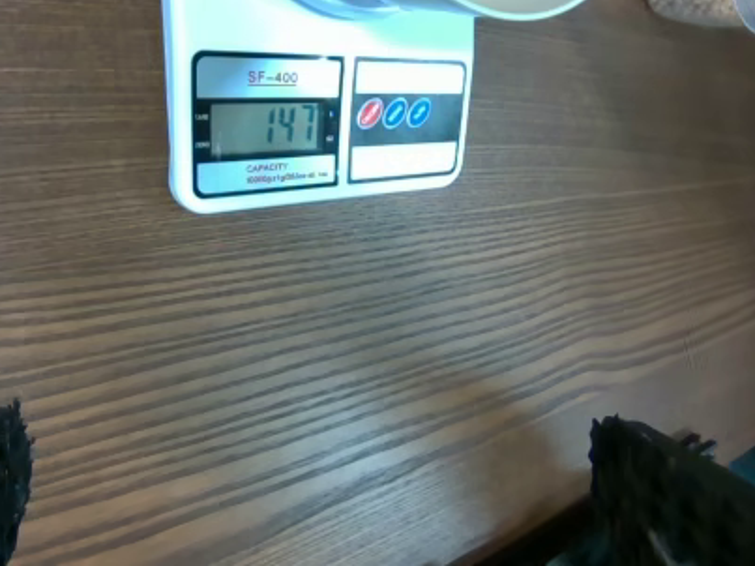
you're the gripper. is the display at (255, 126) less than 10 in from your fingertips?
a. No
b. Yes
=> b.
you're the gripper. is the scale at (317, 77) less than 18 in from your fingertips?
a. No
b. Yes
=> b.
